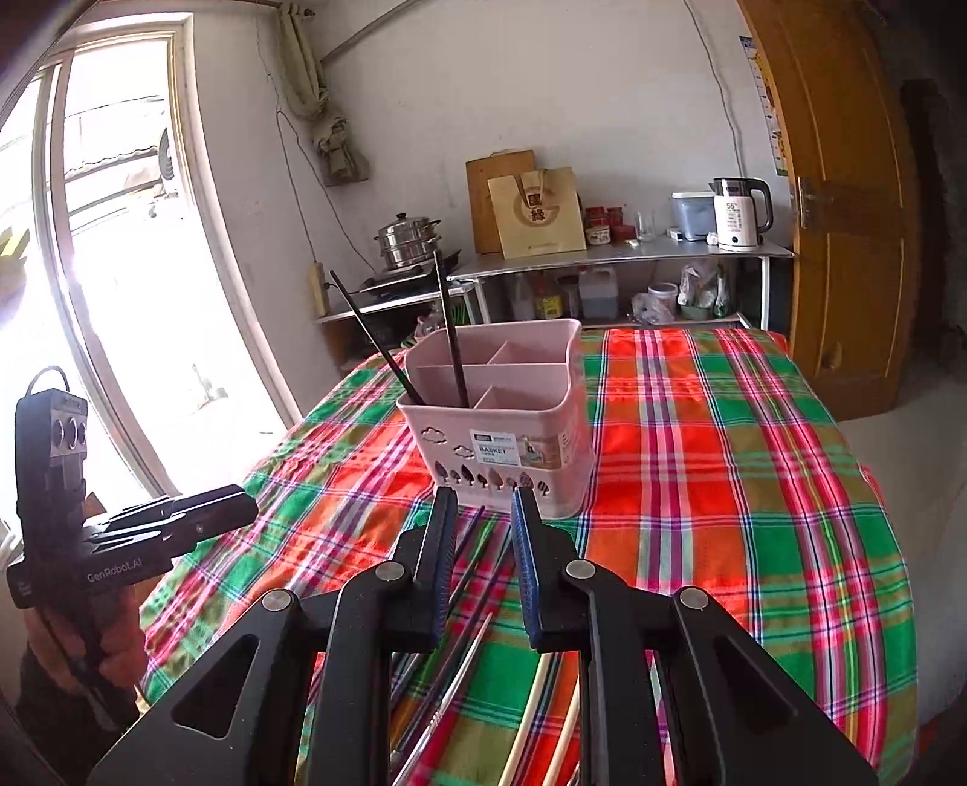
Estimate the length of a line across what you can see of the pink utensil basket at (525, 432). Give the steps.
Actual size ≈ 17.2 cm
Edges: (485, 325), (503, 510)
Size in pixels = √((503 - 485)² + (510 - 325)²) = 186 px
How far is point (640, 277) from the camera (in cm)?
142.1
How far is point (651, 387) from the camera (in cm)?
43.3
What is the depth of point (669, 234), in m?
1.24
